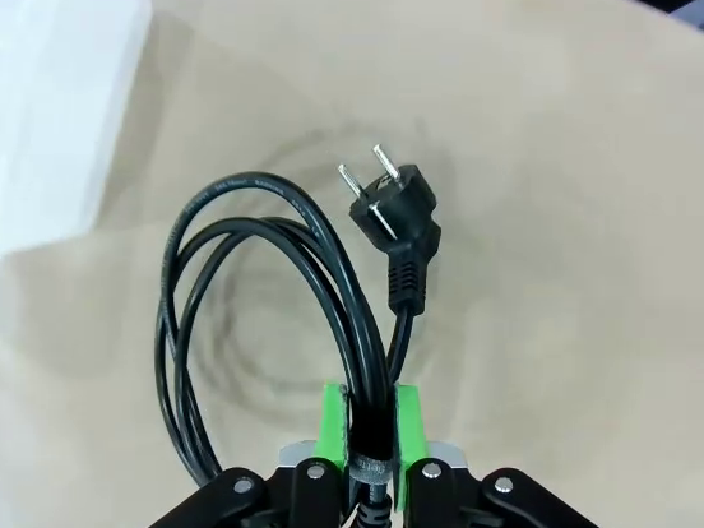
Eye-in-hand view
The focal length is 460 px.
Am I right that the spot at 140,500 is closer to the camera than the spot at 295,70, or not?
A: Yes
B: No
B
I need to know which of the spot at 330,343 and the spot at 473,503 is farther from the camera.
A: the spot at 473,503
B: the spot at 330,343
B
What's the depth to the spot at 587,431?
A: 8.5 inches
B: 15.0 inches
A
